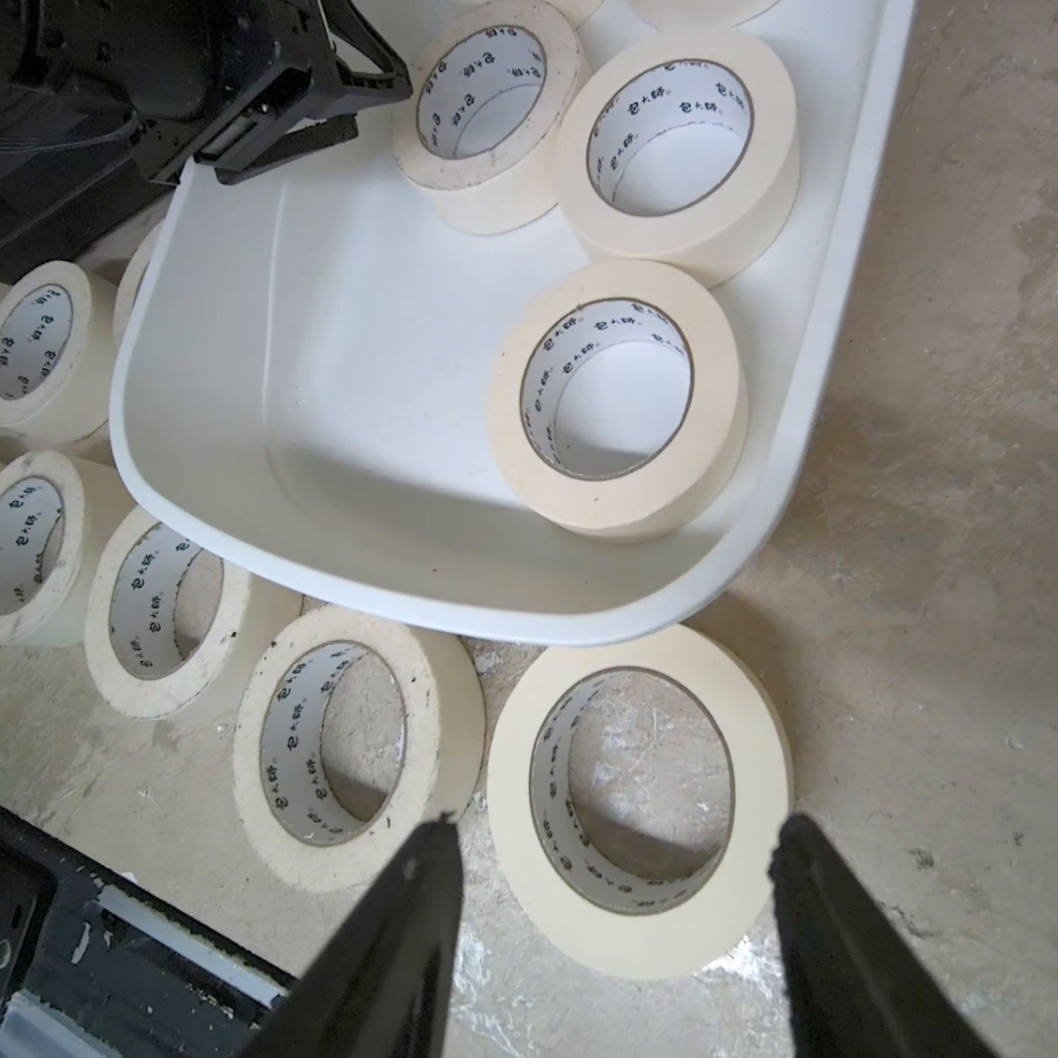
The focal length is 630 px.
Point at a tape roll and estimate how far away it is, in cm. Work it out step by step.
Pixel: (640, 927)
Edges: (492, 834), (790, 780)
Size in pixels = √((790 - 492)² + (834 - 780)²) = 303 px
Real size ≈ 11.6 cm
Depth = focal length × real size / size in pixels = 630 × 11.6 / 303 = 24.1 cm
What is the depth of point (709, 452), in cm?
25.2
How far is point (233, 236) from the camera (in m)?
0.340
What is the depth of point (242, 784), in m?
0.291
